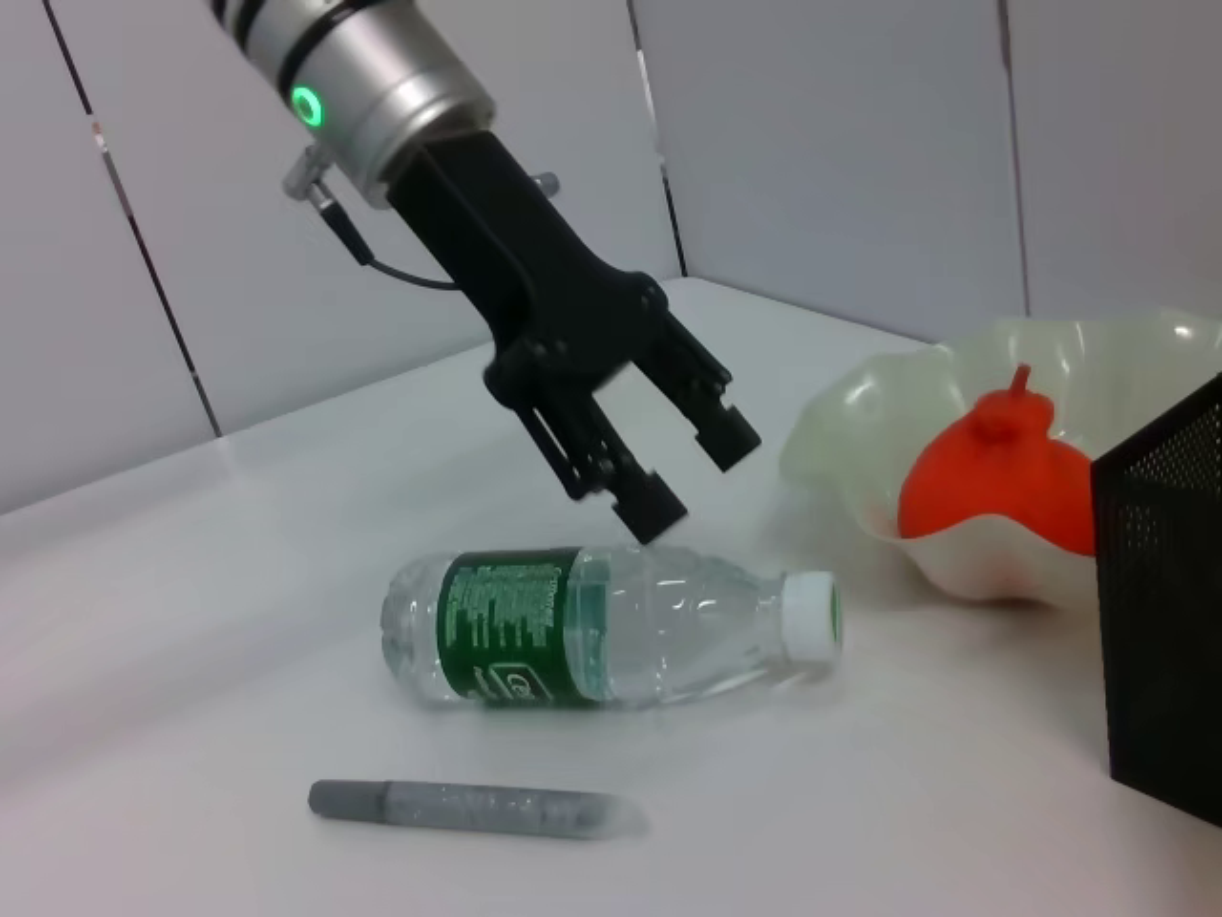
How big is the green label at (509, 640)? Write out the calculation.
True size ≈ 5.7 cm
Opposite edges: (506, 553), (512, 702)
Size in pixels = √((512 - 506)² + (702 - 553)²) = 149 px
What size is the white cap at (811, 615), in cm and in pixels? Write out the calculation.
True size ≈ 3.1 cm
Opposite edges: (811, 574), (811, 661)
Size in pixels = 661 - 574 = 87 px
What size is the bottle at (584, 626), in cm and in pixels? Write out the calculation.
True size ≈ 17.8 cm
Opposite edges: (382, 626), (841, 626)
Size in pixels = 841 - 382 = 459 px
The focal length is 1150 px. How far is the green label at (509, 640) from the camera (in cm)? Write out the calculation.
Depth = focal length · true size / size in pixels = 1150 · 5.7 / 149 = 44.0 cm
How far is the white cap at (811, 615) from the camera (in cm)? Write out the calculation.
Depth = focal length · true size / size in pixels = 1150 · 3.1 / 87 = 41.0 cm
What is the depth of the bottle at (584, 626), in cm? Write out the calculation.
Depth = focal length · true size / size in pixels = 1150 · 17.8 / 459 = 44.6 cm
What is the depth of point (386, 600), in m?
0.464
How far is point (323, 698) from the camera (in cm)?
50.0
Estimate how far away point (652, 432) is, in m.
0.691
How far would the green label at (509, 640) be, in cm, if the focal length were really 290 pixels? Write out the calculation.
Depth = focal length · true size / size in pixels = 290 · 5.7 / 149 = 11.1 cm
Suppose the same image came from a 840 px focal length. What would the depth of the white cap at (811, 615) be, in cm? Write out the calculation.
Depth = focal length · true size / size in pixels = 840 · 3.1 / 87 = 29.9 cm
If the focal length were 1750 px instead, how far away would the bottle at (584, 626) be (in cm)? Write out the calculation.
Depth = focal length · true size / size in pixels = 1750 · 17.8 / 459 = 67.9 cm
